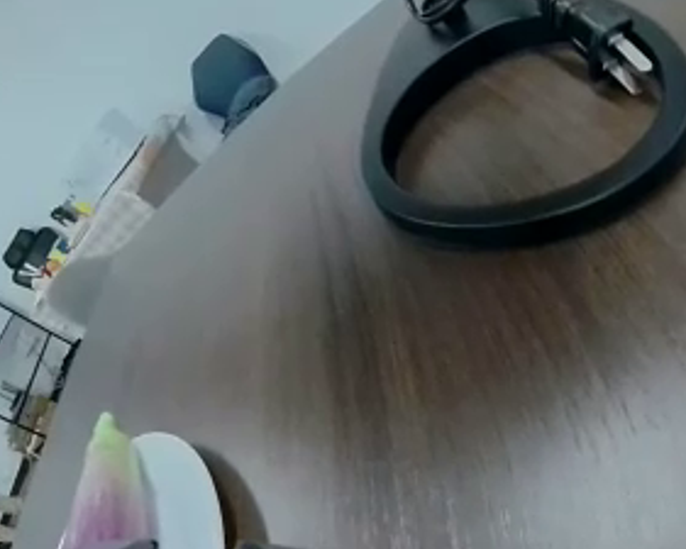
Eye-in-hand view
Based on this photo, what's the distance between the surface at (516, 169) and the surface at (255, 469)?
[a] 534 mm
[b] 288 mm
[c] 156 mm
[c]
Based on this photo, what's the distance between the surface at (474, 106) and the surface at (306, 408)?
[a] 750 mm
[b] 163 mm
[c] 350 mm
[b]
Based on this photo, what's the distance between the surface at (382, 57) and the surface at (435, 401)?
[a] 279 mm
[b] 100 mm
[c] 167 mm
[a]
